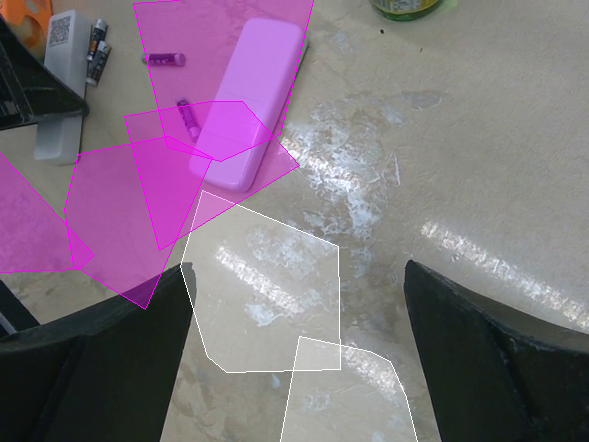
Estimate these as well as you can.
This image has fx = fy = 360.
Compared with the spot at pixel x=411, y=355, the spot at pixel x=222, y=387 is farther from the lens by 40 millimetres.
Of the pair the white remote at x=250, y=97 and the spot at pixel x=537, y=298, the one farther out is the white remote at x=250, y=97.
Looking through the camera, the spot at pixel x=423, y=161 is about 240 millimetres away.
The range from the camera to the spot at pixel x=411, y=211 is 239 millimetres.
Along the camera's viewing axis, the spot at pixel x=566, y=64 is 220 millimetres out.
